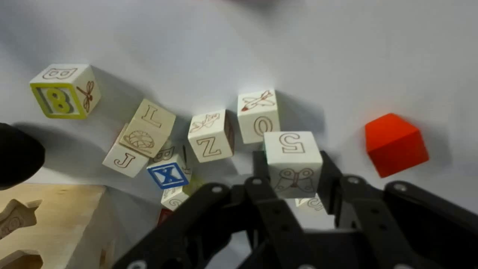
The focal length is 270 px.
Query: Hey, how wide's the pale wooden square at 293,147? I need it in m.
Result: 0.030 m
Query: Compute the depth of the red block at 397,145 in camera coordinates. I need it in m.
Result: 0.216 m
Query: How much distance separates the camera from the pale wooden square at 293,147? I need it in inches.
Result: 6.3 in
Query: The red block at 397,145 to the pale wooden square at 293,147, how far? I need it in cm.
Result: 10.7 cm
